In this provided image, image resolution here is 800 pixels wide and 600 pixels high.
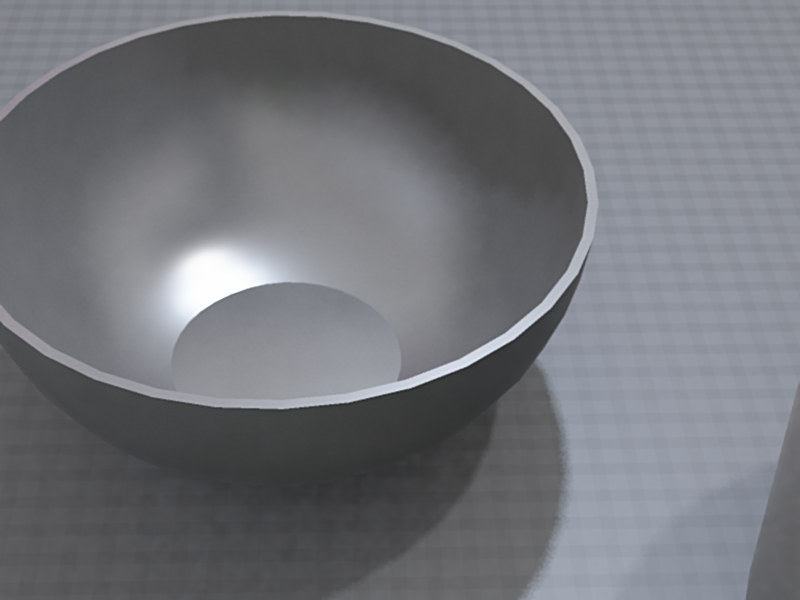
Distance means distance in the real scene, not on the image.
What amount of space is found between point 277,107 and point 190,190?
0.139 ft

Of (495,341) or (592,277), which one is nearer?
(495,341)

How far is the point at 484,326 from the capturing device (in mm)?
462

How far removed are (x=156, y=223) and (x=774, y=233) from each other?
22.6 cm

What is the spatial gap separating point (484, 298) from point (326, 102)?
93mm

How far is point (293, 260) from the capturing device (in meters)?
0.503

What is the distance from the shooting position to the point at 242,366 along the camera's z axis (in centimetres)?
46.7

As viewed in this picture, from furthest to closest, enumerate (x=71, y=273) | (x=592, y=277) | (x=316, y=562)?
(x=592, y=277)
(x=71, y=273)
(x=316, y=562)

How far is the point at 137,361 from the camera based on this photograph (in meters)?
0.463

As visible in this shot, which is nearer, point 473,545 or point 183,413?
point 183,413

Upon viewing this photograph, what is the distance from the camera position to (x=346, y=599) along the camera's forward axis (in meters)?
0.405

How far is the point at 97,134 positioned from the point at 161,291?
57 millimetres

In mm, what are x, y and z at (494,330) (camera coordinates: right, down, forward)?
(30, 10, 456)

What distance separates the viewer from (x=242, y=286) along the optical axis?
49.6 cm

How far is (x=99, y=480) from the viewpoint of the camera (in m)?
0.435

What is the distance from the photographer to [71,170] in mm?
472

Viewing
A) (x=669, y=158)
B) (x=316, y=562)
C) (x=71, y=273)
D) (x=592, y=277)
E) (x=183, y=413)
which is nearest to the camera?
(x=183, y=413)

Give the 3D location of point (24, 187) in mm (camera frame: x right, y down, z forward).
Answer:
(-119, -36, 453)

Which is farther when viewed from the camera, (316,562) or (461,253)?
(461,253)

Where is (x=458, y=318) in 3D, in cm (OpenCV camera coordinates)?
(1.9, 0.6, 47.3)

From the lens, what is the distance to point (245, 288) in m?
0.495

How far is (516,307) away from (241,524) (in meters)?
0.109

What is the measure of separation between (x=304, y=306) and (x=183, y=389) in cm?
5.4
